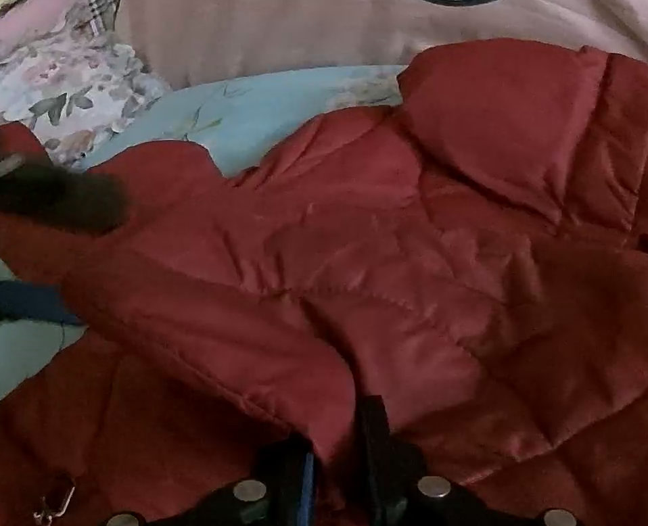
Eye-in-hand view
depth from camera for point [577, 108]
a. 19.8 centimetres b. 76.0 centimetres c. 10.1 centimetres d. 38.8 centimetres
a. 19.8 centimetres
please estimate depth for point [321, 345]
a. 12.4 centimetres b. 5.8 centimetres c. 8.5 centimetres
a. 12.4 centimetres
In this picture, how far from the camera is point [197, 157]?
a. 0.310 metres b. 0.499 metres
a. 0.310 metres
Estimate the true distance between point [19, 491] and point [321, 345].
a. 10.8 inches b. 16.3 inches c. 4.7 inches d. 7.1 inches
d. 7.1 inches
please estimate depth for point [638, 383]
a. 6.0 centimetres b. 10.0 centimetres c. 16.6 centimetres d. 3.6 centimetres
b. 10.0 centimetres
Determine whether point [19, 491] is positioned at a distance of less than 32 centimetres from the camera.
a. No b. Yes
b. Yes
